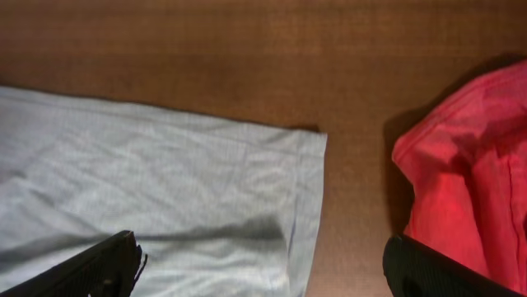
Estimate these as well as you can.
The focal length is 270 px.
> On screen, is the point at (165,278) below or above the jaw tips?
below
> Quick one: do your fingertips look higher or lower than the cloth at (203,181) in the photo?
lower
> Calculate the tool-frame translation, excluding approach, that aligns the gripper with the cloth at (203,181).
0.049m left and 0.049m down
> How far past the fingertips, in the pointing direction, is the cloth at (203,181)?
0.121m
